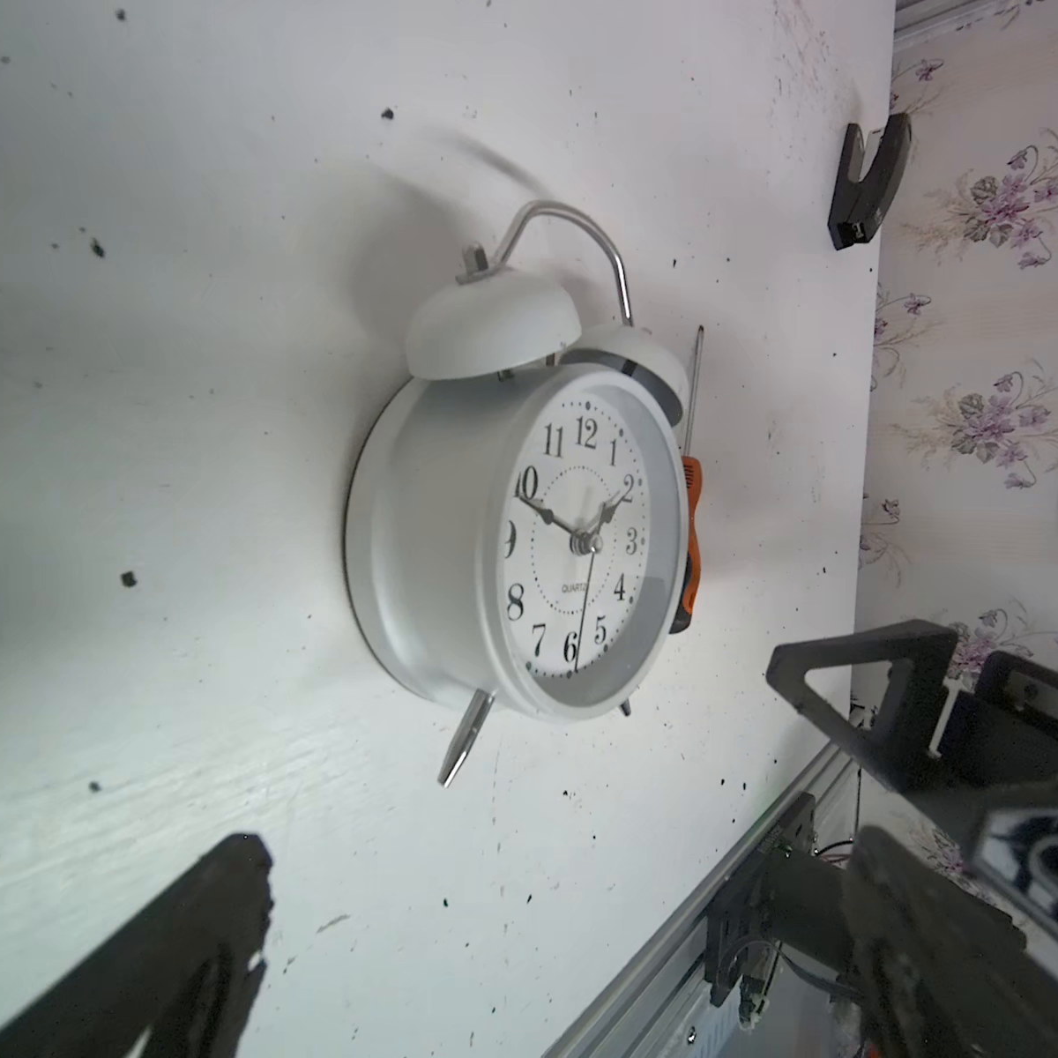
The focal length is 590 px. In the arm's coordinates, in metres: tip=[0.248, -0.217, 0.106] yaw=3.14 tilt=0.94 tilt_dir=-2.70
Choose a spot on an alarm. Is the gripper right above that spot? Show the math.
Alarm: at (494, 604)
Going straight down, the gripper lands at: (266, 696)
Error right in the image ≈ 0.033 m
Error up in the image ≈ 0.026 m
Image right, in the arm's axes = (cos(yaw), sin(yaw)) = (cos(3.14), sin(3.14)) = (-1.000, 0.002)
Image up, in the arm's axes = (-sin(yaw), cos(yaw)) = (-0.002, -1.000)
Move = error right × image right + error up × image up = 0.033 × (-1.000, 0.002) + 0.026 × (-0.002, -1.000) = (-0.033, -0.026) m
Target = tip + move = (0.248, -0.217) + (-0.033, -0.026) = (0.215, -0.243) m
Distance to move = √((-0.033)² + (-0.026)²) = 0.042 m
Lined up (within 0.02 m)? 0.042 ≥ 0.02, so no
